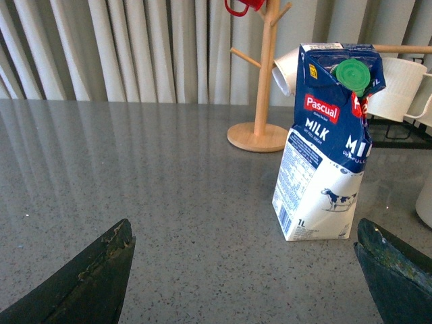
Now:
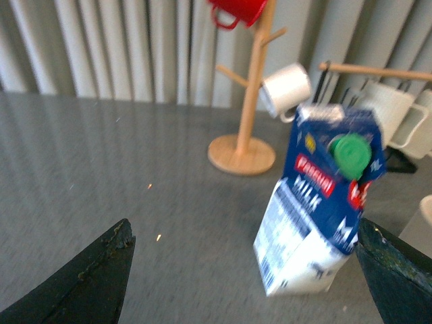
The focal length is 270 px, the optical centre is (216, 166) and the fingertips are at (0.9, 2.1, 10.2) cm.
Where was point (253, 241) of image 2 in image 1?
[271, 199]
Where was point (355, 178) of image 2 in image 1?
[357, 93]
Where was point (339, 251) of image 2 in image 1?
[348, 168]
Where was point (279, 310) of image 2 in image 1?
[298, 253]
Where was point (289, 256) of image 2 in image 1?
[304, 191]
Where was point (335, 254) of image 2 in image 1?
[345, 172]
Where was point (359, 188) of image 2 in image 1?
[361, 100]
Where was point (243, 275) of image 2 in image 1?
[262, 226]
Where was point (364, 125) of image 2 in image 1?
[363, 55]
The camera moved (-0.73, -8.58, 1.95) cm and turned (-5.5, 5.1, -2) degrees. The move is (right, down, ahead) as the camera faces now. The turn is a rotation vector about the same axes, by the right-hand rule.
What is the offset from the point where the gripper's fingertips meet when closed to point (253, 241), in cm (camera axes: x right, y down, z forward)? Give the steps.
Same point in image 1: (271, 199)
Lens distortion: small
With the camera's turn undone = (271, 199) rotated by (5.5, -5.1, 2) degrees = (245, 174)
Disparity in y = 174 - 241 = -67 px
Pixels from centre = 174 - 166 = 8 px
Depth = (focal length · move down - pixels from centre · move ahead) / disparity = (270 · (-8.58) - 8 · 1.95) / (-67) = (-2316.6 - 15.6) / (-67) = -2332.2 / (-67) = 34.8 cm
Right of the camera = (x - centre x) · depth / focal length = (253 - 216) · 34.8 / 270 = 4.8 cm
Down from the camera = (y - centre y) · depth / focal length = (241 - 166) · 34.8 / 270 = 9.7 cm
From the fingertips = (right, down, depth) - fingertips = (4.8, 9.7, 34.8) - (0.9, 2.1, 10.2) = (3.9, 7.6, 24.6) cm
Between the fingers? no
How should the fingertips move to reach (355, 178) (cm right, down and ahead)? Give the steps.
Same point in image 1: (357, 93)
Lens distortion: small
With the camera's turn undone = (357, 93) rotated by (5.5, -5.1, 2) degrees = (334, 73)
Disparity in y = 73 - 178 = -105 px
Pixels from centre = 73 - 166 = -93 px
Depth = (focal length · move down - pixels from centre · move ahead) / disparity = (270 · (-8.58) - (-93) · 1.95) / (-105) = (-2316.6 - (-181.35)) / (-105) = -2135.25 / (-105) = 20.3 cm
Right of the camera = (x - centre x) · depth / focal length = (355 - 216) · 20.3 / 270 = 10.5 cm
Down from the camera = (y - centre y) · depth / focal length = (178 - 166) · 20.3 / 270 = 0.9 cm
From the fingertips = (right, down, depth) - fingertips = (10.5, 0.9, 20.3) - (0.9, 2.1, 10.2) = (9.6, -1.2, 10.1) cm
Between the fingers? no
